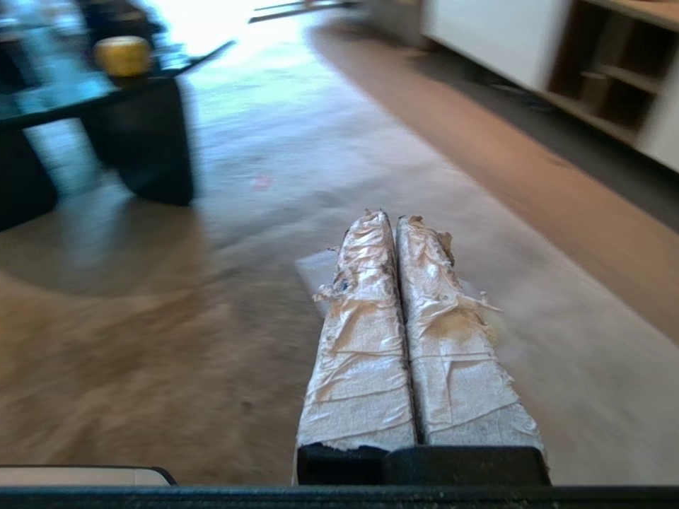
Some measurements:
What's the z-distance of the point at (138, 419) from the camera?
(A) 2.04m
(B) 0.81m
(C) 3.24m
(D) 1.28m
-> (B)
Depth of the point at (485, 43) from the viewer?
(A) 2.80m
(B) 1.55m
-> (B)
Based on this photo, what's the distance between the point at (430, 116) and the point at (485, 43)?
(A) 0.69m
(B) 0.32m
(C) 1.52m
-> (B)
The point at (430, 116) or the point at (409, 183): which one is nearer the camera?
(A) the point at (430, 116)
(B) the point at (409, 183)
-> (B)
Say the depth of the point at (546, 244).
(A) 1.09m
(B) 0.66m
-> (A)
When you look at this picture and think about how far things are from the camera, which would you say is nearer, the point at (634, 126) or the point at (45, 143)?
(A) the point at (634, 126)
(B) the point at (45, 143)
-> (A)
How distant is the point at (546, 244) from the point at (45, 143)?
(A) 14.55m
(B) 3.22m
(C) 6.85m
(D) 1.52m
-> (D)
